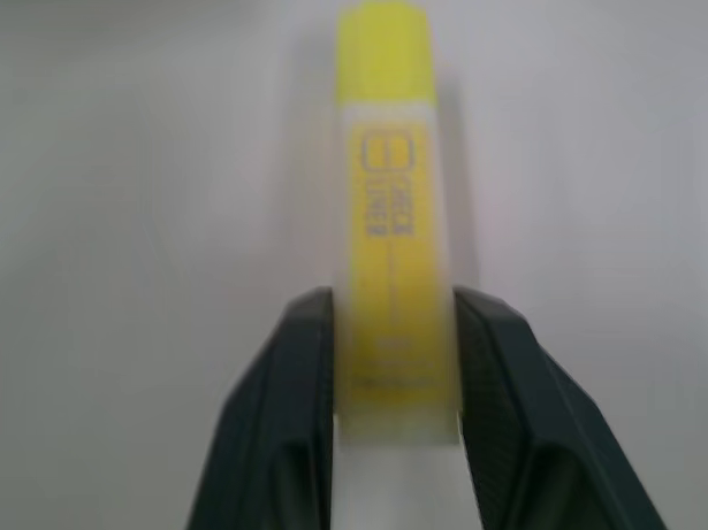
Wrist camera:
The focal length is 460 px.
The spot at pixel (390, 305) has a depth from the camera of 8.4 cm.
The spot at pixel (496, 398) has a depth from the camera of 6.6 cm.
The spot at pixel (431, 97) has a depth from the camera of 10.1 cm.
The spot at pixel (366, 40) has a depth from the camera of 10.3 cm.
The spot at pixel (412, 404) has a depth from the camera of 8.0 cm.
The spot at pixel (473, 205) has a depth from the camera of 12.5 cm.
